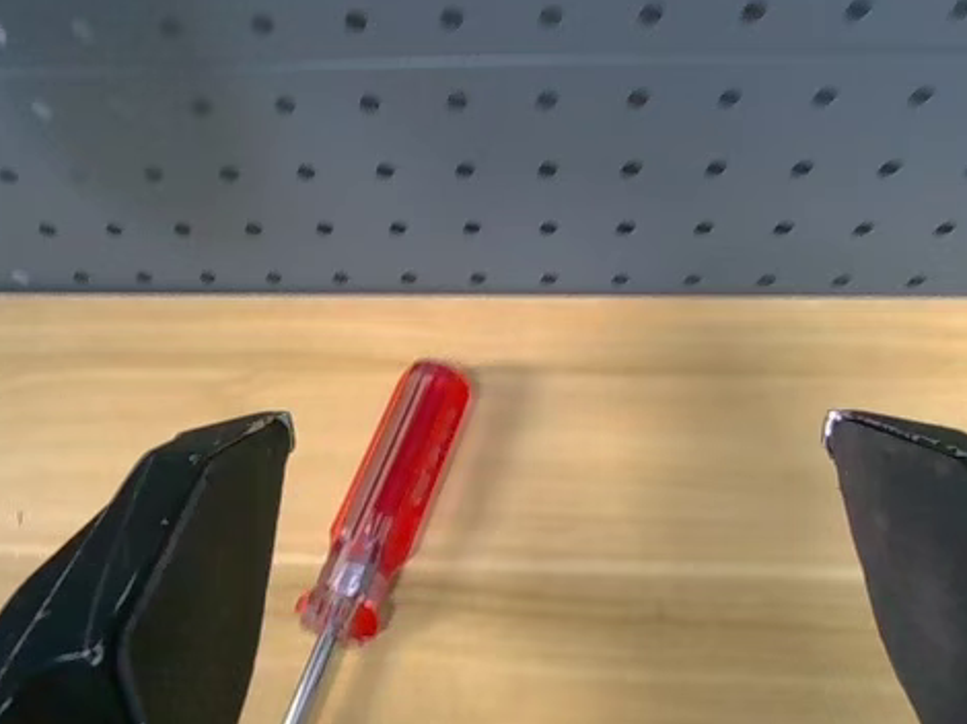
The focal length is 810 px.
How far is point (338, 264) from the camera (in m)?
0.275
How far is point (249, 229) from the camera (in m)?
0.266
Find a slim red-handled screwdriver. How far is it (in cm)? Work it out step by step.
Position in the image: (379, 521)
Edges: (303, 597), (379, 629)
Apparent span = √((379 − 303)² + (629 − 597)²) = 82 px
Real span ≈ 2.3 cm
Distance from the camera = focal length × real span / apparent span = 810 × 2.3 / 82 = 22.7 cm
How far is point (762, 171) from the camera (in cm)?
23.1
